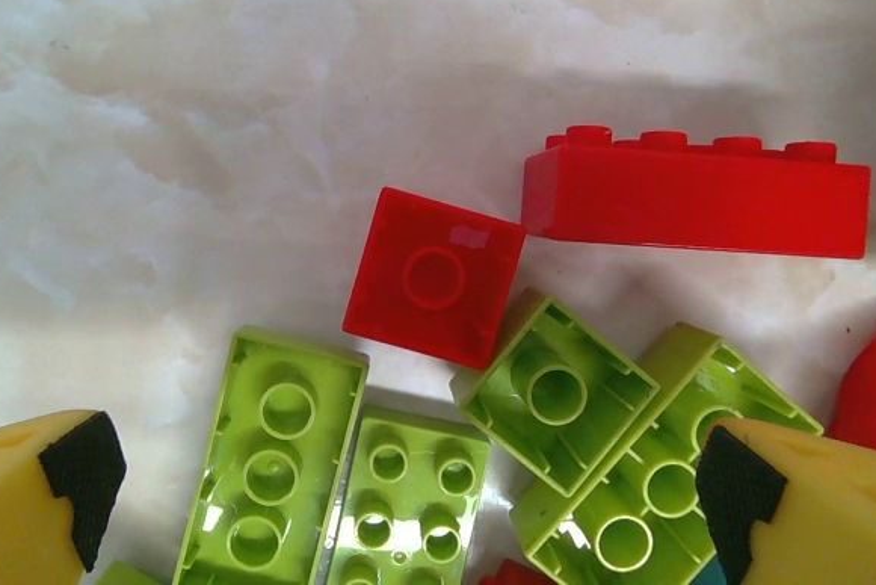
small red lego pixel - (434, 275)
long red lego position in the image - (690, 198)
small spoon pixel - Not in this picture.
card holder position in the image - Not visible.
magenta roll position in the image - No magenta roll visible.
